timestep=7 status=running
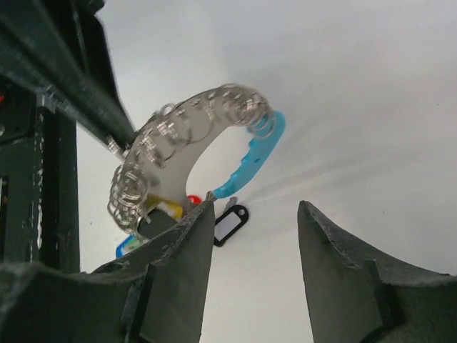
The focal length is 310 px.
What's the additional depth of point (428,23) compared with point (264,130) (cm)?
15.2 centimetres
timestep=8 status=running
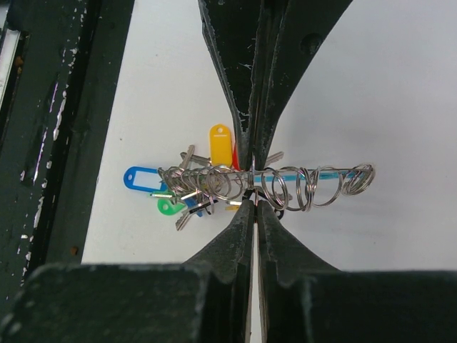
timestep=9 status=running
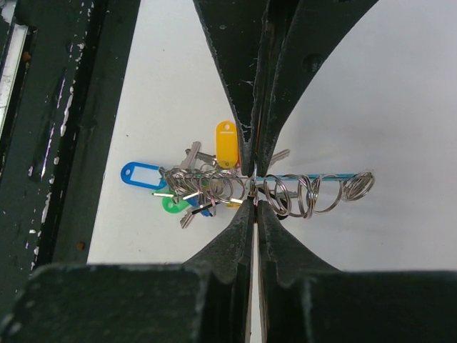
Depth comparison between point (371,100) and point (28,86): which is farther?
point (371,100)
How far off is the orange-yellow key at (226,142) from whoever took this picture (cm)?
31.9 centimetres
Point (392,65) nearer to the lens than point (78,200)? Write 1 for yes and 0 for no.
0
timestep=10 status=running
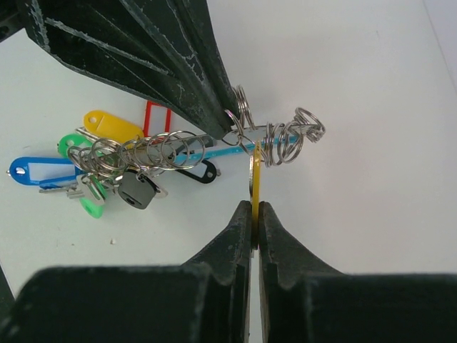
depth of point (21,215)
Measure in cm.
24.0 centimetres
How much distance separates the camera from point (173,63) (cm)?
12.0 centimetres
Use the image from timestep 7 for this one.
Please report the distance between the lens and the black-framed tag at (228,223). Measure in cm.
30.8 centimetres
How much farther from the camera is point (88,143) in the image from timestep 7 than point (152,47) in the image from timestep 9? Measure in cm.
5.8 centimetres
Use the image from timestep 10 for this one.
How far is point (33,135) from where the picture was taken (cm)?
25.1 centimetres
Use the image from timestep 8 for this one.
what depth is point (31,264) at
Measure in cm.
28.6 centimetres
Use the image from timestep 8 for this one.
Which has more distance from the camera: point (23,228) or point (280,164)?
point (280,164)
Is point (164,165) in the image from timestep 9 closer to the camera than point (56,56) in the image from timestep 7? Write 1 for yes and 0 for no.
0
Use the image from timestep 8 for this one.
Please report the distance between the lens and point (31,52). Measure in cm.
30.5 centimetres
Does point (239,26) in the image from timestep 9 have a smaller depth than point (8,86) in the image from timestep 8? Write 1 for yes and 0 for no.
1
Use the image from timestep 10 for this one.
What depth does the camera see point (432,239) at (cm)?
43.3 centimetres
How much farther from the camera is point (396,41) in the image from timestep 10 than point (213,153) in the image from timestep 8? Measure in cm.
15.4 centimetres
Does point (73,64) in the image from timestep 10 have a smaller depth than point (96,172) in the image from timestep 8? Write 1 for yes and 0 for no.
1
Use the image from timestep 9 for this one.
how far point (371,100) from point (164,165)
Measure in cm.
25.1 centimetres
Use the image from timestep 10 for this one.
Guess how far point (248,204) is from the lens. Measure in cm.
13.5 centimetres
